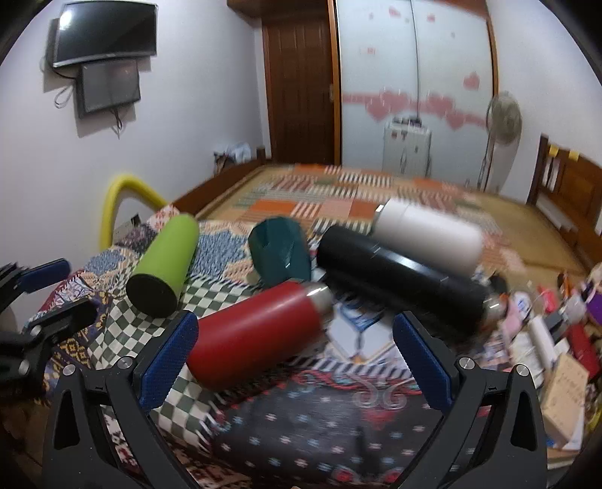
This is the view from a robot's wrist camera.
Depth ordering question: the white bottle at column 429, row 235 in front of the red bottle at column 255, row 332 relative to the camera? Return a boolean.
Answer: false
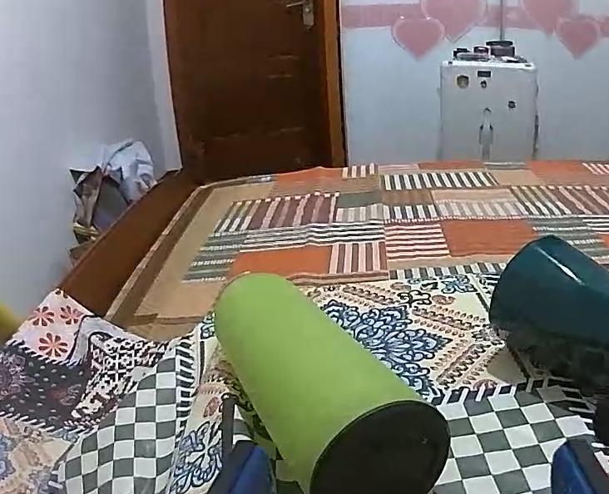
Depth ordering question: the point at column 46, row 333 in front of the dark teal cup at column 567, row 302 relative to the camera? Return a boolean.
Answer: false
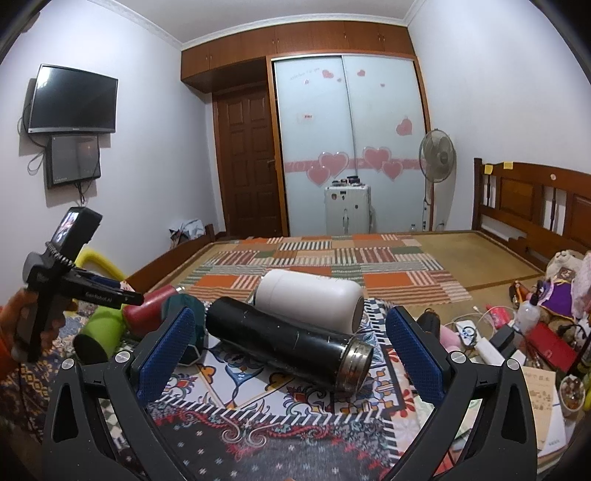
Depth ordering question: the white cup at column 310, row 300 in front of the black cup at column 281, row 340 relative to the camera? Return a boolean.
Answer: false
